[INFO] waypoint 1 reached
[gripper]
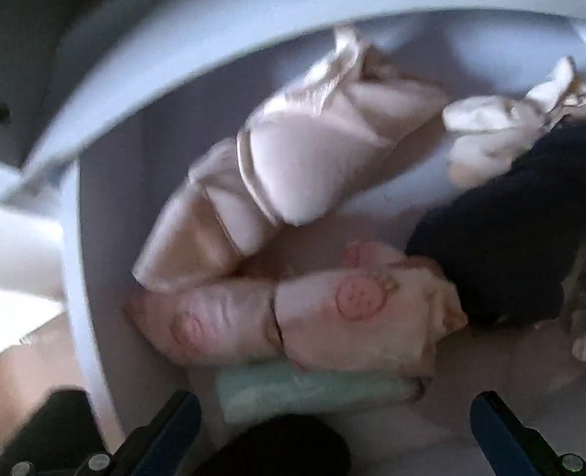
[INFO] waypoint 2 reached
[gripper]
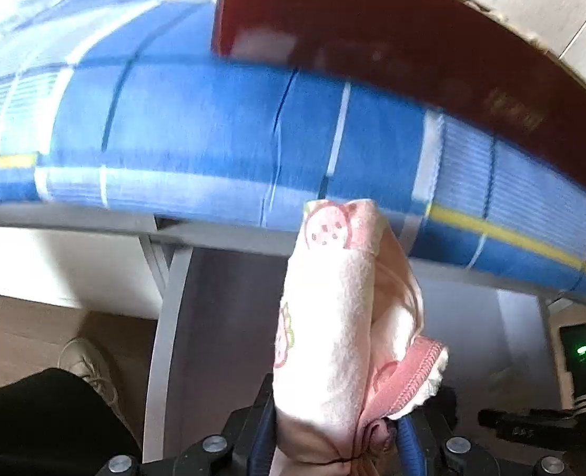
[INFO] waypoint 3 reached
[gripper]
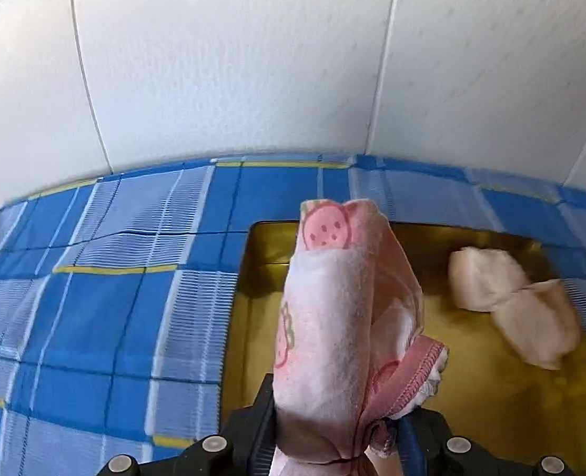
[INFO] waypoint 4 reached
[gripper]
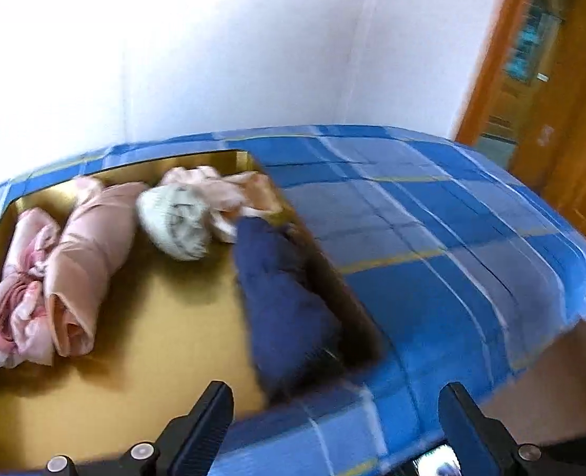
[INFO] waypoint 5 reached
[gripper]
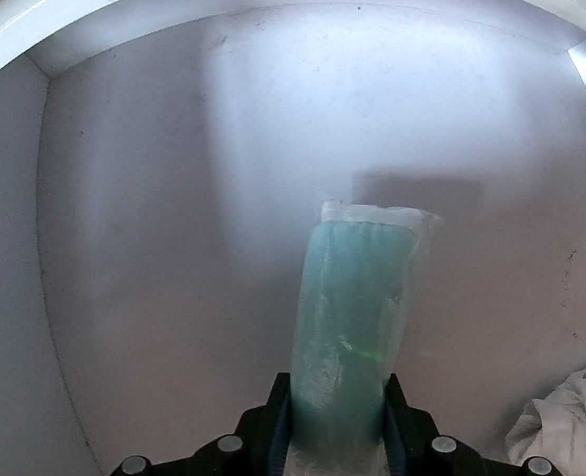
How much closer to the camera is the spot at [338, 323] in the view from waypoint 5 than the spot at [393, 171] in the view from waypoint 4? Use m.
0.376

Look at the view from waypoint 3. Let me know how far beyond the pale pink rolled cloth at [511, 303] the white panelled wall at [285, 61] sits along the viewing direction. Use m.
0.110

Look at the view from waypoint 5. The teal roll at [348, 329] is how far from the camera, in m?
0.092

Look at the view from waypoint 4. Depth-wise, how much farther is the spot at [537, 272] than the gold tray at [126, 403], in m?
0.164

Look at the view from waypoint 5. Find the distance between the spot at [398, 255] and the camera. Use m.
0.095

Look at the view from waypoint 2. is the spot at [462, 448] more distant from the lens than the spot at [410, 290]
no

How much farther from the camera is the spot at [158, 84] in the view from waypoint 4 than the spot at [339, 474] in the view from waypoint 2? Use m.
0.362

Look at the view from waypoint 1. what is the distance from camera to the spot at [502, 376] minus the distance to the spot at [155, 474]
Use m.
0.059

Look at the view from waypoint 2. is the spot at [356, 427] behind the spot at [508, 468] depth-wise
yes

